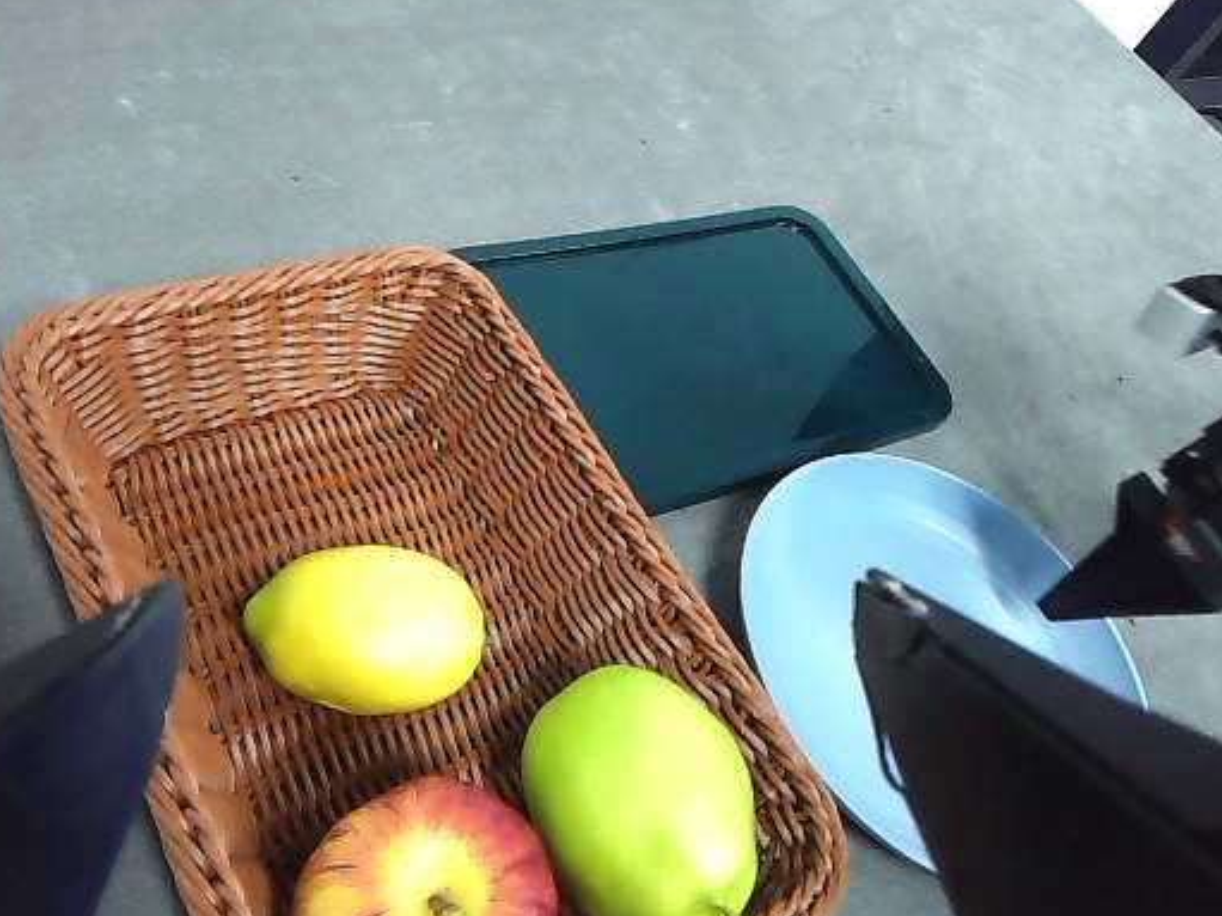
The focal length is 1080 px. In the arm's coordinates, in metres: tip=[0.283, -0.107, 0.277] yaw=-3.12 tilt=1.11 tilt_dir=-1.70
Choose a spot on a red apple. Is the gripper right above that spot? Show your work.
Red apple: at (426, 874)
Where the gripper would land: below the image
Error right in the image ~ 0.030 m
Error up in the image ~ 0.031 m
Image right, in the arm's axes = (cos(yaw), sin(yaw)) = (cos(-3.12), sin(-3.12)) = (-1.000, -0.022)
Image up, in the arm's axes = (-sin(yaw), cos(yaw)) = (0.022, -1.000)
Move = error right * image right + error up * image up = 0.030 * (-1.000, -0.022) + 0.031 * (0.022, -1.000) = (-0.029, -0.032) m
Goal = tip + move = (0.283, -0.107) + (-0.029, -0.032) = (0.254, -0.139) m
Distance to move = sqrt((-0.029)**2 + (-0.032)**2) = 0.043 m
Lined up (within 0.02 m)? 0.043 >= 0.02, so no
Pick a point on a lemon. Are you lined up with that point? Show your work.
Lemon: at (364, 627)
Where the gripper would land: below the image
Error right in the image ~ 0.006 m
Error up in the image ~ 0.107 m
Image right, in the arm's axes = (cos(yaw), sin(yaw)) = (cos(-3.12), sin(-3.12)) = (-1.000, -0.022)
Image up, in the arm's axes = (-sin(yaw), cos(yaw)) = (0.022, -1.000)
Move = error right * image right + error up * image up = 0.006 * (-1.000, -0.022) + 0.107 * (0.022, -1.000) = (-0.004, -0.107) m
Goal = tip + move = (0.283, -0.107) + (-0.004, -0.107) = (0.279, -0.214) m
Distance to move = sqrt((-0.004)**2 + (-0.107)**2) = 0.107 m
Lined up (within 0.02 m)? 0.107 >= 0.02, so no
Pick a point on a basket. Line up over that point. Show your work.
Basket: at (221, 376)
Where the gripper would land: below the image
Error right in the image ~ -0.057 m
Error up in the image ~ 0.224 m
Image right, in the arm's axes = (cos(yaw), sin(yaw)) = (cos(-3.12), sin(-3.12)) = (-1.000, -0.022)
Image up, in the arm's axes = (-sin(yaw), cos(yaw)) = (0.022, -1.000)
Move = error right * image right + error up * image up = -0.057 * (-1.000, -0.022) + 0.224 * (0.022, -1.000) = (0.062, -0.223) m
Goal = tip + move = (0.283, -0.107) + (0.062, -0.223) = (0.345, -0.330) m
Distance to move = sqrt(0.062**2 + (-0.223)**2) = 0.231 m
Lined up before the move (within 0.02 m)? 0.231 >= 0.02, so no
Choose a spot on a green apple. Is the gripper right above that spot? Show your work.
Green apple: at (642, 802)
Where the gripper would land: below the image
Error right in the image ~ 0.092 m
Error up in the image ~ 0.056 m
Image right, in the arm's axes = (cos(yaw), sin(yaw)) = (cos(-3.12), sin(-3.12)) = (-1.000, -0.022)
Image up, in the arm's axes = (-sin(yaw), cos(yaw)) = (0.022, -1.000)
Move = error right * image right + error up * image up = 0.092 * (-1.000, -0.022) + 0.056 * (0.022, -1.000) = (-0.091, -0.058) m
Goal = tip + move = (0.283, -0.107) + (-0.091, -0.058) = (0.192, -0.165) m
Distance to move = sqrt((-0.091)**2 + (-0.058)**2) = 0.108 m
Lined up (within 0.02 m)? 0.108 >= 0.02, so no
